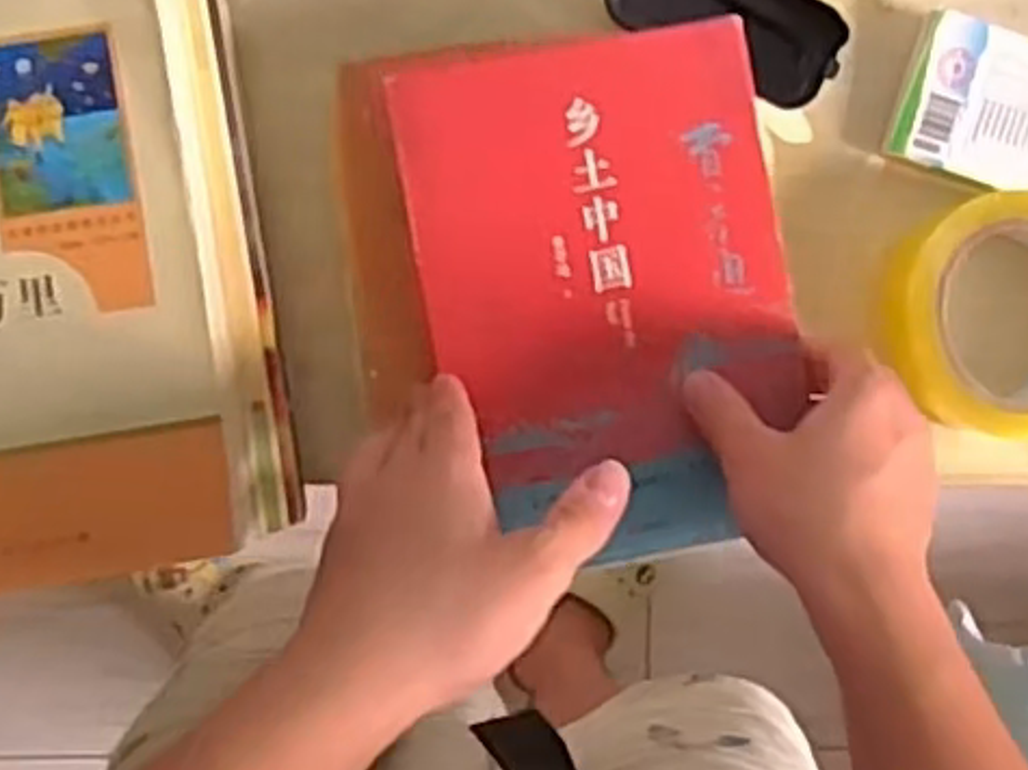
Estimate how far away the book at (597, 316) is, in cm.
51.0
